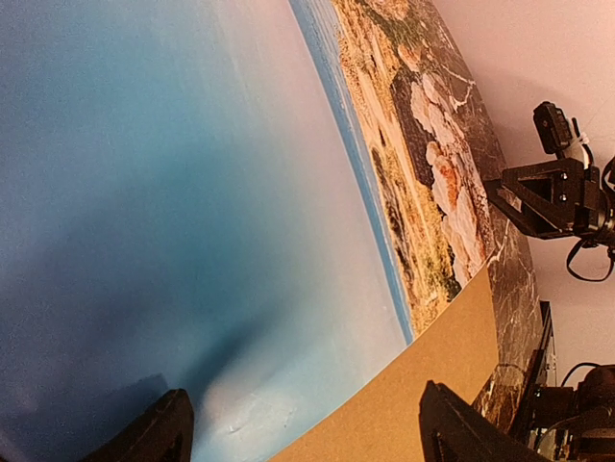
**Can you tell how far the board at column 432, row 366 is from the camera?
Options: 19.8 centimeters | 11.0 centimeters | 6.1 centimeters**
19.8 centimeters

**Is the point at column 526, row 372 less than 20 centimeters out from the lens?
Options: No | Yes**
No

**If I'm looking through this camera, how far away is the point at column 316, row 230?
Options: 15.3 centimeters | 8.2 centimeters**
15.3 centimeters

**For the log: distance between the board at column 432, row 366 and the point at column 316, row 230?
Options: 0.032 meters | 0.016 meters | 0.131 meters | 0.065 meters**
0.131 meters

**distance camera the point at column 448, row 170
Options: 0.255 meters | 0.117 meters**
0.255 meters

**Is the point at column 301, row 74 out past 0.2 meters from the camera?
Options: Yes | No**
No

